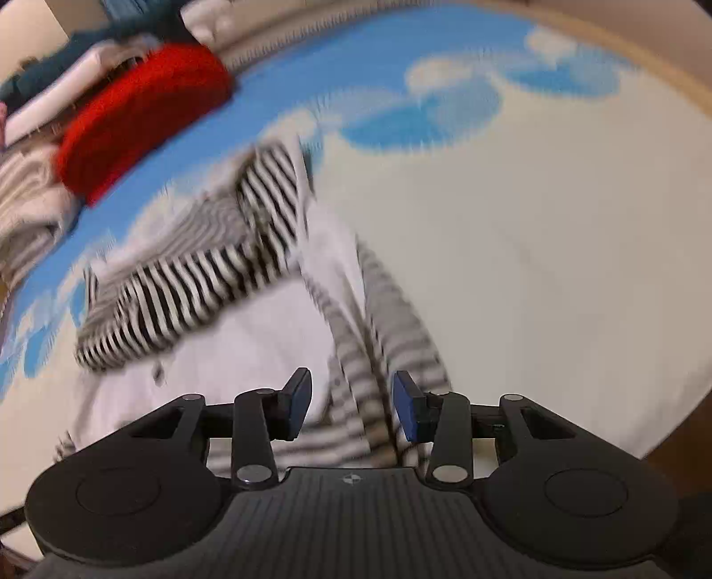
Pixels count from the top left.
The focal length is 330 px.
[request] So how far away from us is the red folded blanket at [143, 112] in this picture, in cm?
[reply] 62.5 centimetres
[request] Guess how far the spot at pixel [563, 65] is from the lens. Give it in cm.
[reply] 41.8 centimetres
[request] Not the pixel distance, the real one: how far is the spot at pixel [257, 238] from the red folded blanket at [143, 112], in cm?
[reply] 67.5 centimetres
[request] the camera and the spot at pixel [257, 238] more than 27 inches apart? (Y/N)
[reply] N
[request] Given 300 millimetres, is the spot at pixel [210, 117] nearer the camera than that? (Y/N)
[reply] N
